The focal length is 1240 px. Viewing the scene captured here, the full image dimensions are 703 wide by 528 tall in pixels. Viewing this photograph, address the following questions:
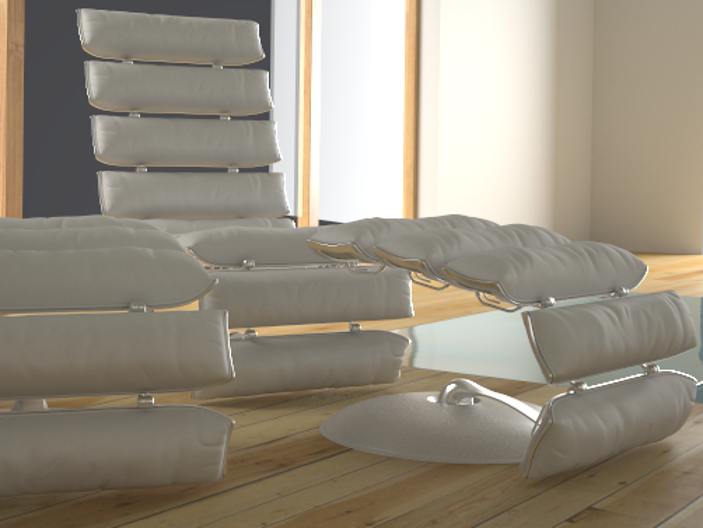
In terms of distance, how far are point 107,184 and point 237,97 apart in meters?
0.49

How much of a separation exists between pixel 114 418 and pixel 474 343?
2021mm

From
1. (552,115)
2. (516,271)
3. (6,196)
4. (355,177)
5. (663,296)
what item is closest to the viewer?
(516,271)

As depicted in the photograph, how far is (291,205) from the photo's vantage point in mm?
5788

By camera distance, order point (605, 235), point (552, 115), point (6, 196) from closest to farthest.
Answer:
point (6, 196)
point (552, 115)
point (605, 235)

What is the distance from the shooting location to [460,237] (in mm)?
2386

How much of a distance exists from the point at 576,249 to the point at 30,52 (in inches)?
102

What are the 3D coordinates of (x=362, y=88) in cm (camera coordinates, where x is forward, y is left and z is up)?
(625, -5, 88)

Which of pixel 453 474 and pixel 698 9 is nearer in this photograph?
pixel 453 474

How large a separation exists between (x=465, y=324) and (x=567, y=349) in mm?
2197

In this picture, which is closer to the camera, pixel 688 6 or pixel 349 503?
pixel 349 503

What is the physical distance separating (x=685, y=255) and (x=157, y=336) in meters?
6.46

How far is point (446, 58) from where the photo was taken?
665 cm

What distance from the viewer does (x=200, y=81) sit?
3441 millimetres

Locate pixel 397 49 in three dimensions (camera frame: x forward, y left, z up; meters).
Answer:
(6.51, -0.24, 1.13)

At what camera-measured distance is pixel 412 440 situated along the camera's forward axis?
2.38 meters

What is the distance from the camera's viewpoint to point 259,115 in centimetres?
554

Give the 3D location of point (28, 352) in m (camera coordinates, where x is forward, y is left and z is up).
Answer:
(1.90, 0.50, -0.14)

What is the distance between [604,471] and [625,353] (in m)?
0.21

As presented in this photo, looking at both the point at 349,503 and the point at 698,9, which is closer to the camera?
the point at 349,503

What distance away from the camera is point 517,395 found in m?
3.02

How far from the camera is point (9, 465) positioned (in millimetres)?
1895

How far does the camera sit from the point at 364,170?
6.31 meters
